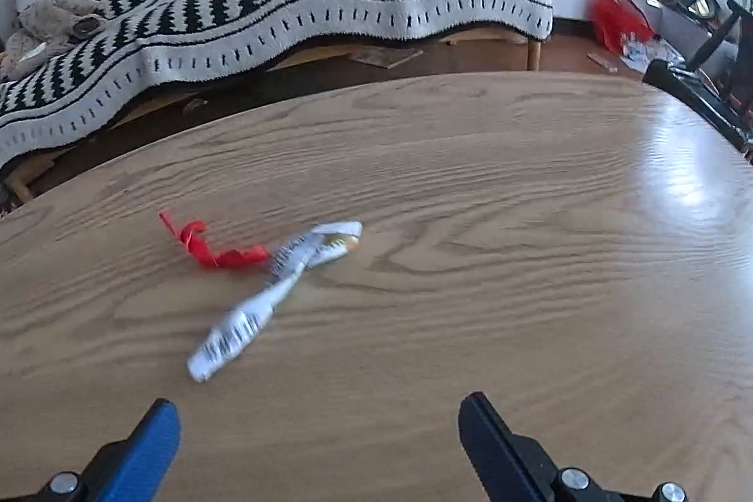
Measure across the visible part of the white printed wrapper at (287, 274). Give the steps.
Physical span ~ 10.8 cm
Opposite edges: (187, 368), (344, 222)
Span in pixels = sqrt((344 - 187)**2 + (368 - 222)**2) = 214 px
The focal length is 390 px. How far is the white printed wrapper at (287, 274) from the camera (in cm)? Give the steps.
Distance = focal length * physical span / span in pixels = 390 * 10.8 / 214 = 19.7 cm
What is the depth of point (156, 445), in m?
0.09
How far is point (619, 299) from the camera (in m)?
0.17
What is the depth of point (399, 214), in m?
0.22
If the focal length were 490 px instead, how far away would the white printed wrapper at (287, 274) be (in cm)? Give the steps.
Distance = focal length * physical span / span in pixels = 490 * 10.8 / 214 = 24.7 cm
